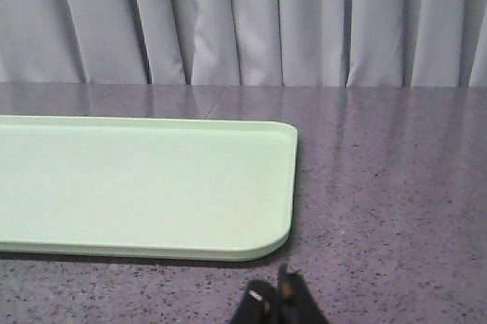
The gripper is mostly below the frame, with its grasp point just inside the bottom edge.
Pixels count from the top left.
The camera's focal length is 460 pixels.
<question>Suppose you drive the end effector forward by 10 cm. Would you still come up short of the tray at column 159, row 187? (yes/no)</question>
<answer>Yes.</answer>
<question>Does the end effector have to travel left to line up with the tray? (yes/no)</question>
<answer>Yes.</answer>
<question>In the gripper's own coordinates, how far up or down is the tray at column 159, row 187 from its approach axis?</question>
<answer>Down: 6.6 cm.</answer>
